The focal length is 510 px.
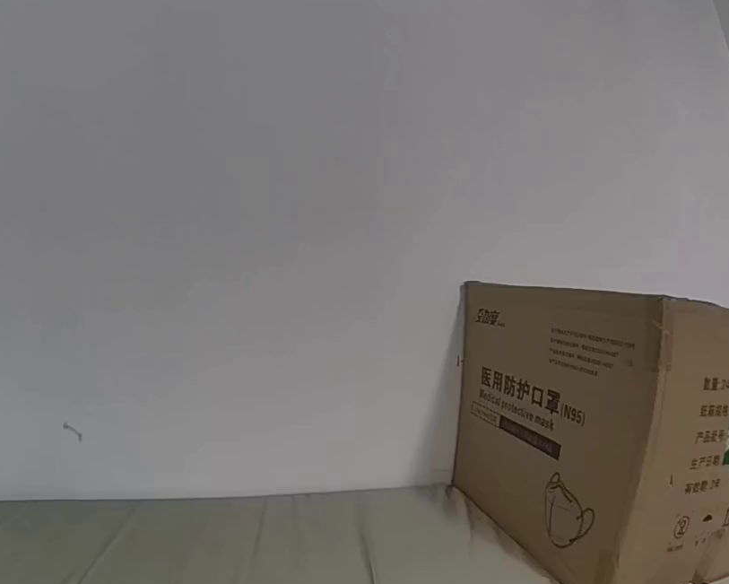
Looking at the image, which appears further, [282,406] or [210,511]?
[282,406]

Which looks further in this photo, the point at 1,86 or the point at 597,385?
the point at 1,86

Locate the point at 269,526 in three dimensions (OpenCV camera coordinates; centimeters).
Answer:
(-17.2, 45.9, 92.1)

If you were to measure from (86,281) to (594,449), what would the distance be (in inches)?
40.24

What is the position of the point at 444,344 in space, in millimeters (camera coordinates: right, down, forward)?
(192, 116, 1232)

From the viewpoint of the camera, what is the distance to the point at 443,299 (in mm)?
1228

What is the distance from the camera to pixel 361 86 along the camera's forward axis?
3.786ft

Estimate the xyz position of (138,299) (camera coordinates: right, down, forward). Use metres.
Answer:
(-0.468, 0.004, 1.000)

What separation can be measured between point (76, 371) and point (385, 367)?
696mm

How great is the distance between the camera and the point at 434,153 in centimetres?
121.1

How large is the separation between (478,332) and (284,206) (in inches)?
20.31

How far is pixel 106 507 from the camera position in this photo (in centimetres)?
91.6

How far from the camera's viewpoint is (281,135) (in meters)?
1.096

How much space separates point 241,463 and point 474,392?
0.568m

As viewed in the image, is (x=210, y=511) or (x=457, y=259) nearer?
(x=210, y=511)

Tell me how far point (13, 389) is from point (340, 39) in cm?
110.0

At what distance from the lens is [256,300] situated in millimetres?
1084

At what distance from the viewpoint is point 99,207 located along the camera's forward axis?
972 millimetres

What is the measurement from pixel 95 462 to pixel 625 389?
1.053m

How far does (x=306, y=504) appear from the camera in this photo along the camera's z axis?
104.6 cm

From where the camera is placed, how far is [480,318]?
1.197 m
